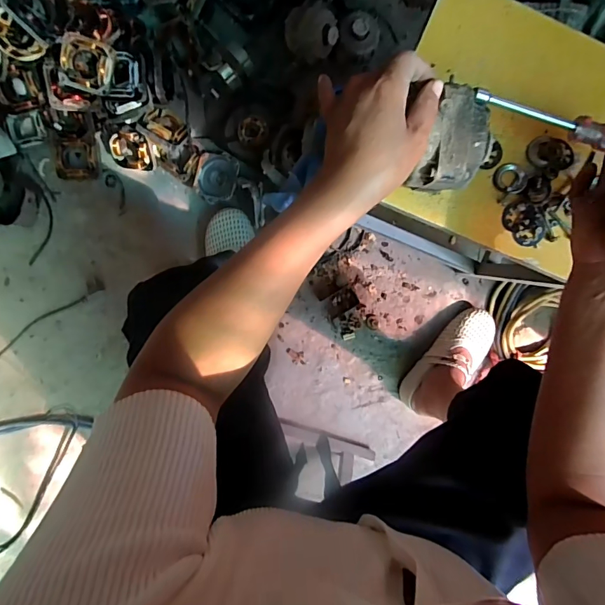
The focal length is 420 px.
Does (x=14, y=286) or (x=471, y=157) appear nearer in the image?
(x=471, y=157)

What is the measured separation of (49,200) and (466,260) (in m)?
0.826

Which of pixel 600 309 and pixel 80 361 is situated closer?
pixel 600 309

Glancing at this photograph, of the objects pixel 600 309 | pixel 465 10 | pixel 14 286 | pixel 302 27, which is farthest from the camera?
pixel 14 286

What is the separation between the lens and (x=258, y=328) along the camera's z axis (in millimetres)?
327

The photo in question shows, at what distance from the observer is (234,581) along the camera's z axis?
0.213 metres

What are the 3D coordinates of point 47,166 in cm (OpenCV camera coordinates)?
(-50.6, -27.1, 82.8)

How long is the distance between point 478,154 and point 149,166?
65.6 centimetres

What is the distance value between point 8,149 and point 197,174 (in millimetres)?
328

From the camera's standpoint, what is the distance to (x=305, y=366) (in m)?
0.880

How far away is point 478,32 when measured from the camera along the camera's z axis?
16.04 inches

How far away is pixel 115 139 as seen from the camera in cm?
79.0

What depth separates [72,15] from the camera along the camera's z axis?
0.689 metres

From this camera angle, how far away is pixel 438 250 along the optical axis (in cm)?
78.1

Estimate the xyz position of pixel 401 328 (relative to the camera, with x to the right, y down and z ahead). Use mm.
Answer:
(211, 55, 884)

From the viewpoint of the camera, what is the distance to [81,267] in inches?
33.14

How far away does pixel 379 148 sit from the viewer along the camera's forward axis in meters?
0.304

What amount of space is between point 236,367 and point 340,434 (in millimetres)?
610

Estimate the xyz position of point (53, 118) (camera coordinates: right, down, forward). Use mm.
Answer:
(-456, -338, 761)

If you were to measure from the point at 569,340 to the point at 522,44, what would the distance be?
0.984 ft

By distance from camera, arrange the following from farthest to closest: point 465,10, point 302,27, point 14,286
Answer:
point 14,286, point 302,27, point 465,10

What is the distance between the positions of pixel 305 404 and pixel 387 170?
2.145 feet
